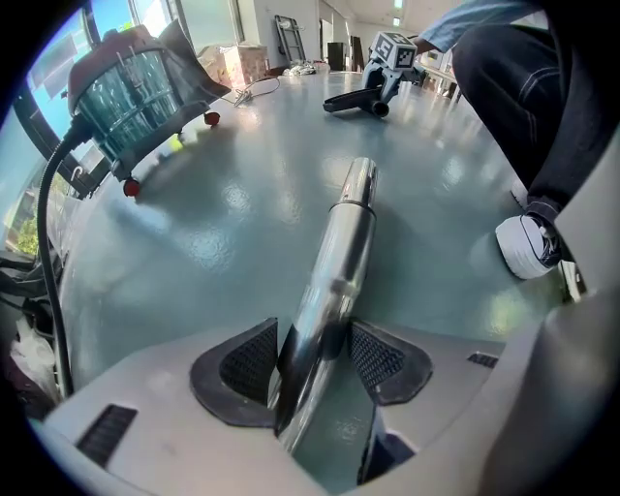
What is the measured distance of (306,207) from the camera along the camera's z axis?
16.3 centimetres

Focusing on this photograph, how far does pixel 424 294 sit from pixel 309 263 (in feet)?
0.38

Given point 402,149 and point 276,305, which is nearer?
point 276,305

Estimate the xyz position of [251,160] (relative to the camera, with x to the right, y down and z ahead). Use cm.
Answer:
(-10.4, -14.6, 21.3)

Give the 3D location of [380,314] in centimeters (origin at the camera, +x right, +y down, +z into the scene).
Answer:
(5.7, 5.7, 11.3)

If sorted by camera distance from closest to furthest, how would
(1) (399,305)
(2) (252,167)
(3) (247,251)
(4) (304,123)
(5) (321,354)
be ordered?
(5) (321,354)
(1) (399,305)
(3) (247,251)
(2) (252,167)
(4) (304,123)

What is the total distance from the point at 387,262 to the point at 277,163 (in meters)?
0.20

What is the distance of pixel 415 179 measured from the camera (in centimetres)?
18.6

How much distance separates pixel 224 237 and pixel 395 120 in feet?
1.63

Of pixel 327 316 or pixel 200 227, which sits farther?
pixel 200 227

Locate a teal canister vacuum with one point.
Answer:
(132,91)

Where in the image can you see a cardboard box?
[243, 60]

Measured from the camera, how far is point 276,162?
8.09 inches

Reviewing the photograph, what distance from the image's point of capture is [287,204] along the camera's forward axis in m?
0.17

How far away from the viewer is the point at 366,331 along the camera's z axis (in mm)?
73

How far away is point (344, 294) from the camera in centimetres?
9.0

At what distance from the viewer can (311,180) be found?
18.3 centimetres

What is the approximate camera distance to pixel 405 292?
12.0 cm

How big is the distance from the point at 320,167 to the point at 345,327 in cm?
20.1
